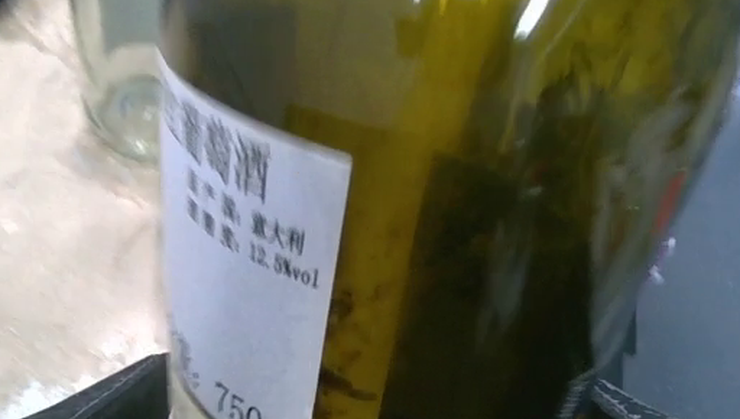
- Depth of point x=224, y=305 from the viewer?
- 0.082 m or so.
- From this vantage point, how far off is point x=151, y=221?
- Depth: 0.401 m.
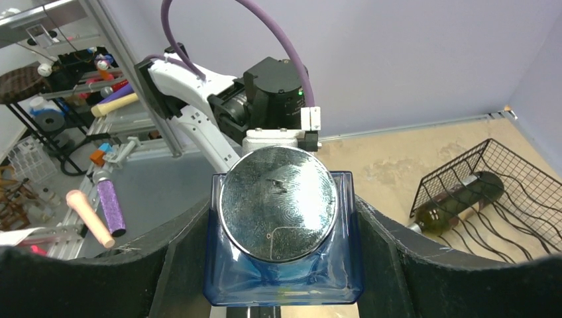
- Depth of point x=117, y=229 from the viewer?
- 0.721 m or so.
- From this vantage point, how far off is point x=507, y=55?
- Depth: 0.765 m.
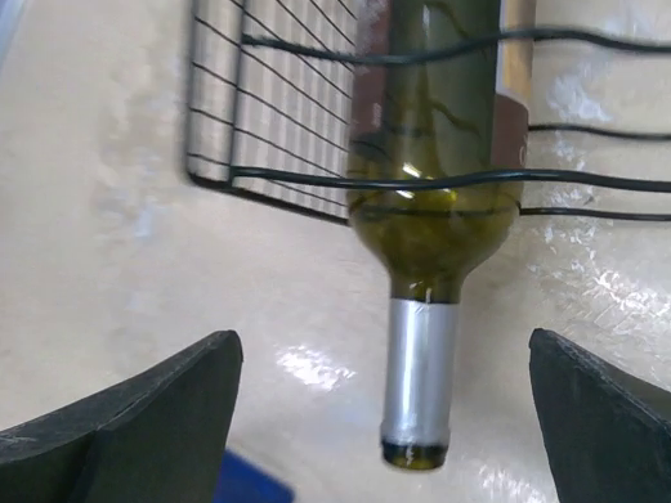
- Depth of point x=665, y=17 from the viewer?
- 0.245 m or so.
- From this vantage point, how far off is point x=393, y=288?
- Depth: 0.227 m.
